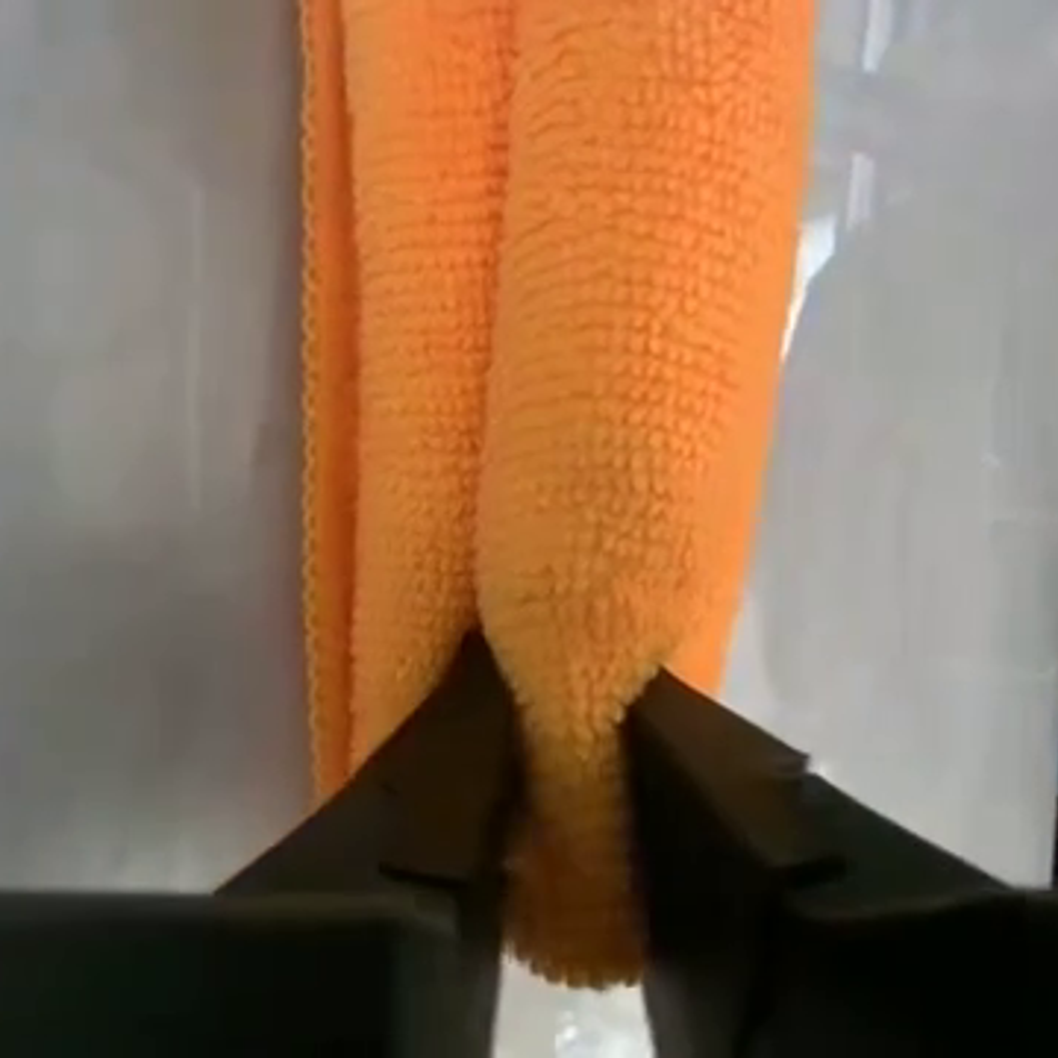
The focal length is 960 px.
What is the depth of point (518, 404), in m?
0.092
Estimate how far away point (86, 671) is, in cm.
9.2
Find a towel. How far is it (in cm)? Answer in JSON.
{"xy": [556, 142], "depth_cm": 9.2}
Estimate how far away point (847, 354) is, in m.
0.163
